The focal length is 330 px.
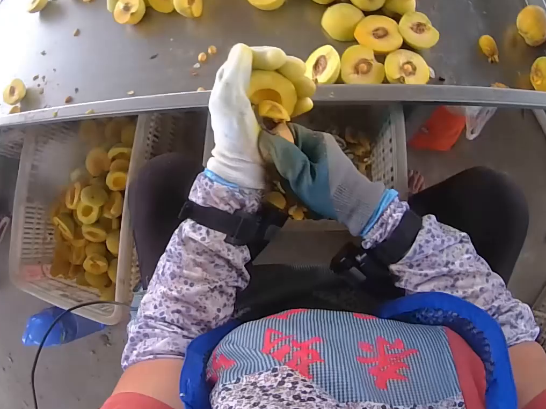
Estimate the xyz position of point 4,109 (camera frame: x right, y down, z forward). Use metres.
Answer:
(-0.547, -0.180, 0.490)

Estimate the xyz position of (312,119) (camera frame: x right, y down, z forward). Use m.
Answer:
(0.092, -0.191, 0.730)

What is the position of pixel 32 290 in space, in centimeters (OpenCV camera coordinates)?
(-52.0, 21.4, 57.5)

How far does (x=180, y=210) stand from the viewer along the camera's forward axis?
0.331 meters

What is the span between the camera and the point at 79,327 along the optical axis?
27.26 inches

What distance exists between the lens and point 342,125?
0.761 m

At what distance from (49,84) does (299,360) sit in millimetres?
604

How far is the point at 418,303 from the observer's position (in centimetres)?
30.5

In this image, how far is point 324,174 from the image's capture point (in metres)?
0.310

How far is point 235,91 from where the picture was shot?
276mm

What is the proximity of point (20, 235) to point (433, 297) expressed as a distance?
812mm

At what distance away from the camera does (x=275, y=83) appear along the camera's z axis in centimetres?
29.5

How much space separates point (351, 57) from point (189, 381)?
386 mm

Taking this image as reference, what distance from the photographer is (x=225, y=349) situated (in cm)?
25.7

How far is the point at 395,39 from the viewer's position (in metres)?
0.378
